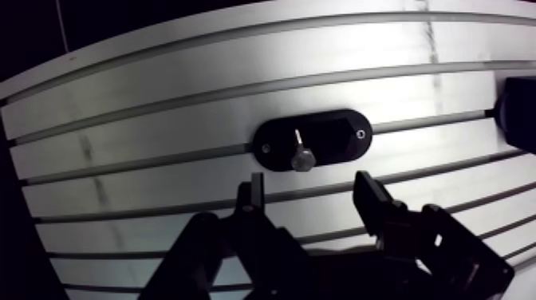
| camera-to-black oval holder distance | 249 mm |
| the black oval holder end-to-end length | 106 mm |
